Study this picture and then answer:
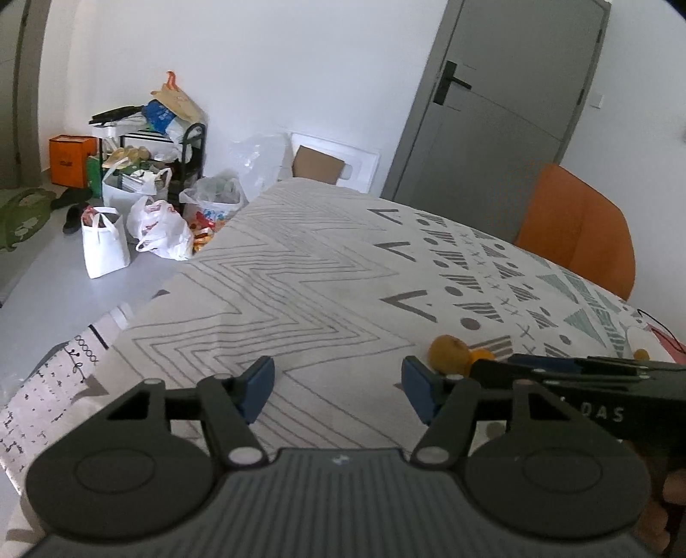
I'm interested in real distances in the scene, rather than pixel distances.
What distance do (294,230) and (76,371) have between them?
416 millimetres

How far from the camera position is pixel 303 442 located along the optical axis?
14.2 cm

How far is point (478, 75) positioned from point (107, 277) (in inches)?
76.66

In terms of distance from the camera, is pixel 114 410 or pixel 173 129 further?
pixel 173 129

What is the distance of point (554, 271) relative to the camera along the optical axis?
425 mm

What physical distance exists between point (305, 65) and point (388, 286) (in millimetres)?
1490

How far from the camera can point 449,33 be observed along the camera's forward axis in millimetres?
1092

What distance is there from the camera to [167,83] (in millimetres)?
1251

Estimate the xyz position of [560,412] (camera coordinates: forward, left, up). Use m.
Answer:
(0.068, -0.061, -0.035)

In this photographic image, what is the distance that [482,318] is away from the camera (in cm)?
25.9

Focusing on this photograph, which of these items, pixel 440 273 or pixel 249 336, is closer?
pixel 249 336

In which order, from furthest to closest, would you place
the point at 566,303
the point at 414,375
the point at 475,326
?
the point at 566,303, the point at 475,326, the point at 414,375

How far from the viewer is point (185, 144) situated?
1.324m

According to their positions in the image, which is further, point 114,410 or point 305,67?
point 305,67

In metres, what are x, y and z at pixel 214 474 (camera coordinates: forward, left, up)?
(0.051, 0.025, -0.036)

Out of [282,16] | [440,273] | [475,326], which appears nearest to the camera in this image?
[475,326]

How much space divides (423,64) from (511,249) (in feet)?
4.218

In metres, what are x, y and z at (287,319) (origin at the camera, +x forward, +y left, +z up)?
(0.204, 0.034, -0.021)

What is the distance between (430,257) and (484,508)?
30.5 centimetres

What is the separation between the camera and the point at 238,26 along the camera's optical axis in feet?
3.749

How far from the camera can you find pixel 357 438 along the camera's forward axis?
0.493ft

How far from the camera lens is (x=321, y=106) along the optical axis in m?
1.394

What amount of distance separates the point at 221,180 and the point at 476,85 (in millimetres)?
1365
